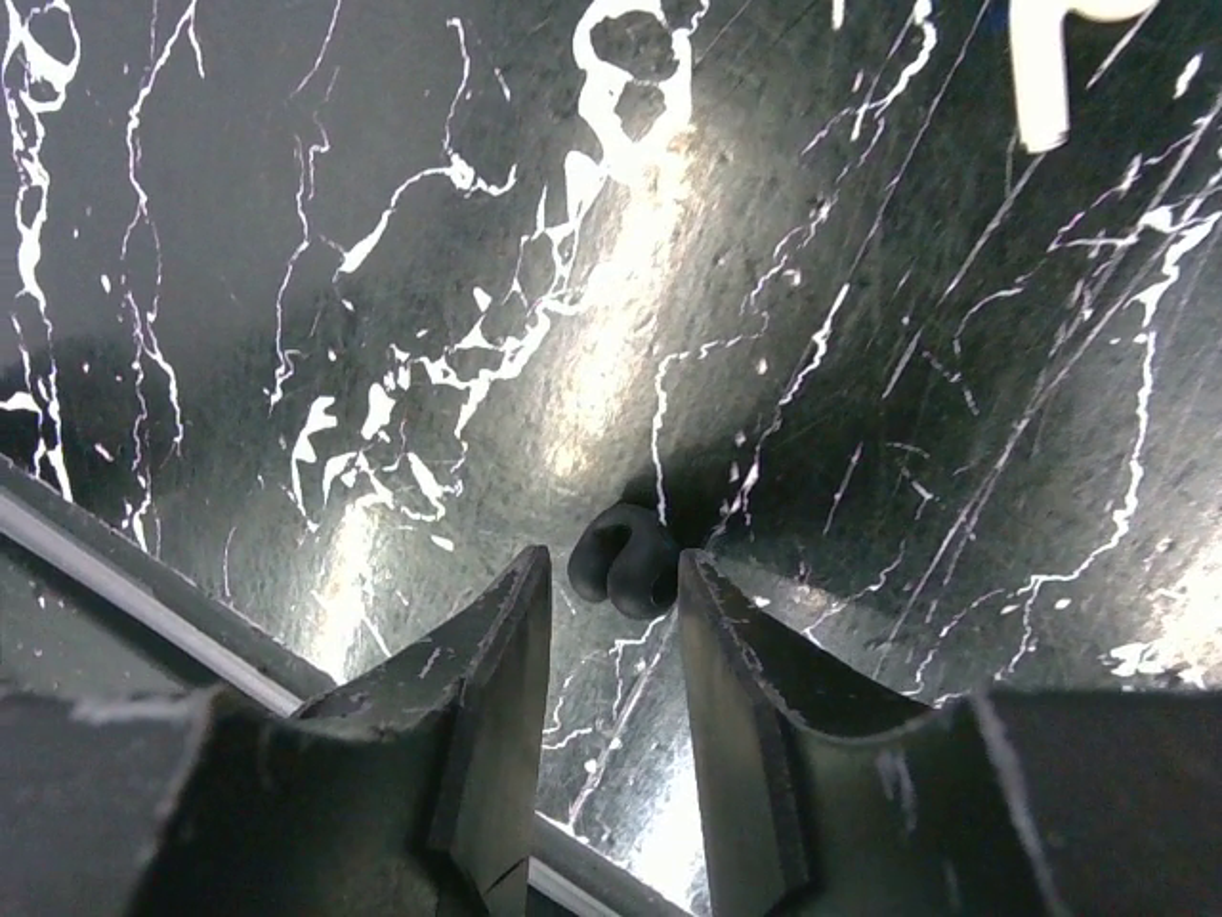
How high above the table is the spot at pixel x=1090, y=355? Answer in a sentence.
It's 0.0 centimetres up.
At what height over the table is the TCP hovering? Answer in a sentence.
The drop is 1.7 centimetres.
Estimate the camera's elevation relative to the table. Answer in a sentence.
The camera is at 14.0 centimetres.
